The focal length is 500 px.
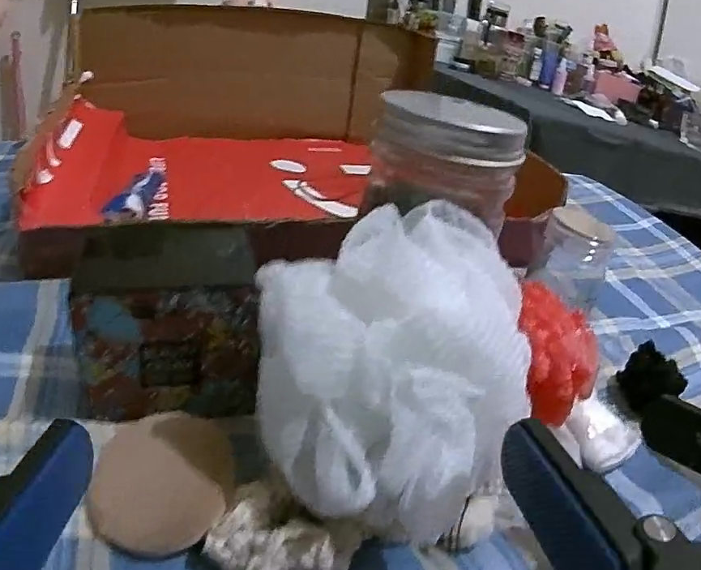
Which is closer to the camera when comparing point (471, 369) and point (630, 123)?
point (471, 369)

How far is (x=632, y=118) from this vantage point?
1.30 meters

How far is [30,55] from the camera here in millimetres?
1033

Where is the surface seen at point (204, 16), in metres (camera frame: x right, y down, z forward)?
(-0.133, -0.256, 0.408)

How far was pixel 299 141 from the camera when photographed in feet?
1.67

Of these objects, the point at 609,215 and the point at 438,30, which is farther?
the point at 438,30

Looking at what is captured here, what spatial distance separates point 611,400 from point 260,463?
191mm

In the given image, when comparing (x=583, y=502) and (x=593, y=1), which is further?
(x=593, y=1)

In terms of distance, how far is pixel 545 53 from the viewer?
4.477 feet

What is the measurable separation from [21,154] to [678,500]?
0.39 m

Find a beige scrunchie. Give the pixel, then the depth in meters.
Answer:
(275, 542), 0.122 meters

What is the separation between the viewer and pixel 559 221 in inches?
9.43

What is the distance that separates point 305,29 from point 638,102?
4.759 ft

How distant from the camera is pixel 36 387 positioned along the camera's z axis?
178 millimetres

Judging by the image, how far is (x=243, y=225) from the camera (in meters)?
0.25

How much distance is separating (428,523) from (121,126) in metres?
0.44

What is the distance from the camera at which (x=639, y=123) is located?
4.224ft

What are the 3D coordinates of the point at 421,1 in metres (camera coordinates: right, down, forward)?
(0.236, -0.855, 1.325)
